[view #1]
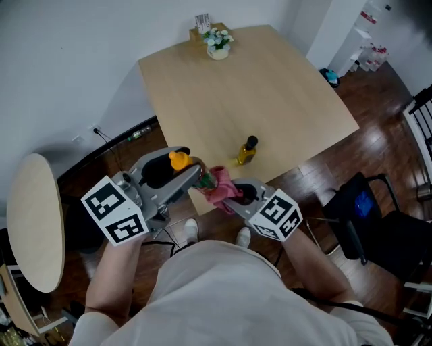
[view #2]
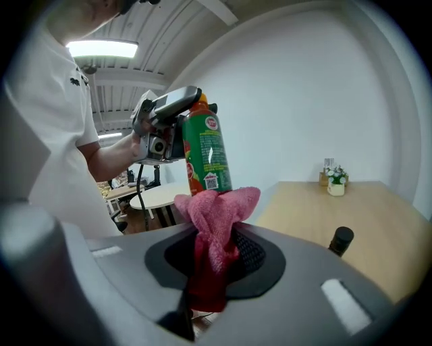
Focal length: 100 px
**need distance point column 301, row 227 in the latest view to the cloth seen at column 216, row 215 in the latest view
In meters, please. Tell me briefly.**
Around 0.465 meters, point to point.

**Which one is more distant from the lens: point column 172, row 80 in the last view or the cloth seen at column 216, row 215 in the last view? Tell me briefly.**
It would be point column 172, row 80 in the last view.

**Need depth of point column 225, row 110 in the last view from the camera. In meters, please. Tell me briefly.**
Point column 225, row 110 in the last view sits about 1.075 meters away.

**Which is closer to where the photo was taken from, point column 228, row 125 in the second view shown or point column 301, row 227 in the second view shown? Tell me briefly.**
Point column 301, row 227 in the second view shown.

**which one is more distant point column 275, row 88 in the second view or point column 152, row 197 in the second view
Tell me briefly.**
point column 152, row 197 in the second view

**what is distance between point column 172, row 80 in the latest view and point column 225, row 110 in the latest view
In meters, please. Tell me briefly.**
approx 1.452 meters

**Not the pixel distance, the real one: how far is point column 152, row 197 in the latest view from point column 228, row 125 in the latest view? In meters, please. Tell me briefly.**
Approximately 1.215 meters.

